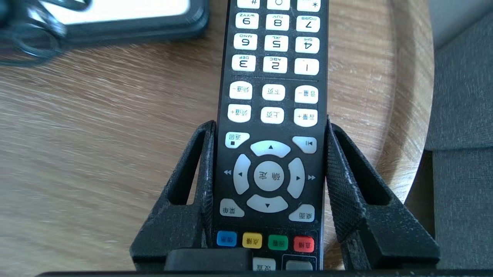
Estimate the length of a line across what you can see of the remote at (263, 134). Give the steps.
Real size ~ 4.2 cm
Edge pixels: (215, 133), (324, 136)
Size in pixels = sqrt((324 - 215)**2 + (136 - 133)**2) = 109 px
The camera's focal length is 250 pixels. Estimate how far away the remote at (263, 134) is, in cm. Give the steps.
Distance from the camera = focal length * real size / size in pixels = 250 * 4.2 / 109 = 9.6 cm
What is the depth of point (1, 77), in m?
0.16
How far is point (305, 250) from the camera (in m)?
0.09
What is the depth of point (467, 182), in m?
0.47
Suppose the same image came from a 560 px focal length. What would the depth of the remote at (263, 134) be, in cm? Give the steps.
Distance from the camera = focal length * real size / size in pixels = 560 * 4.2 / 109 = 21.6 cm
